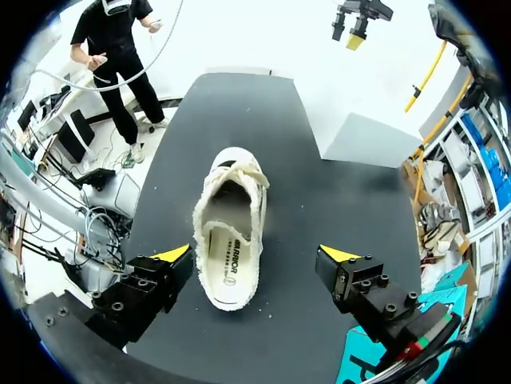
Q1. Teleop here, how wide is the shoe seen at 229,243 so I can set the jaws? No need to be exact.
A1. 8 cm, roughly.

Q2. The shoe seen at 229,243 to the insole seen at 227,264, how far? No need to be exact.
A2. Around 3 cm.

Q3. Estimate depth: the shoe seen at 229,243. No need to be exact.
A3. Maybe 23 cm.

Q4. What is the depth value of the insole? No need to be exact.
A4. Close to 22 cm.

